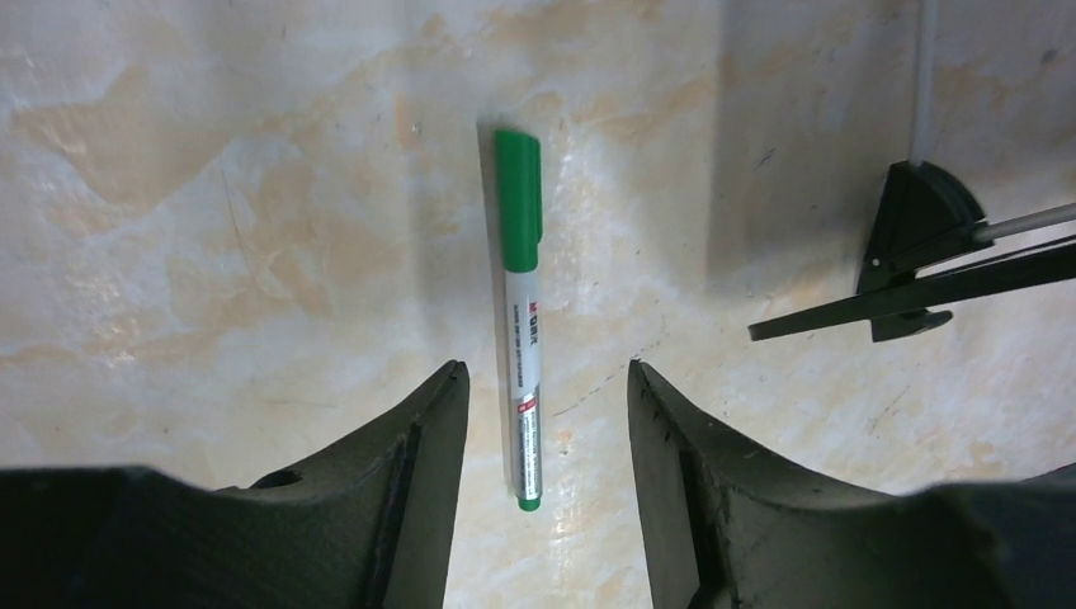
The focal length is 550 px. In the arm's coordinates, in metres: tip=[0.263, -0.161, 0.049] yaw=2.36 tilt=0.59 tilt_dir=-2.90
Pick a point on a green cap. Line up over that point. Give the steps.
Green cap: pixel (517, 152)
Where the gripper would land: (513, 328)
Gap right in the image ≈ 0.002 m
Gap up in the image ≈ 0.055 m
Image right, in the arm's axes = (cos(yaw), sin(yaw)) = (cos(2.36), sin(2.36)) = (-0.710, 0.704)
Image up, in the arm's axes = (-sin(yaw), cos(yaw)) = (-0.704, -0.710)
Move = gap right × image right + gap up × image up = 0.002 × (-0.710, 0.704) + 0.055 × (-0.704, -0.710) = (-0.040, -0.038) m
Goal = tip + move = (0.263, -0.161) + (-0.040, -0.038) = (0.223, -0.199) m
Length of the move = √((-0.040)² + (-0.038)²) = 0.055 m
Lined up to begin with (within 0.02 m)? 0.055 ≥ 0.02, so no
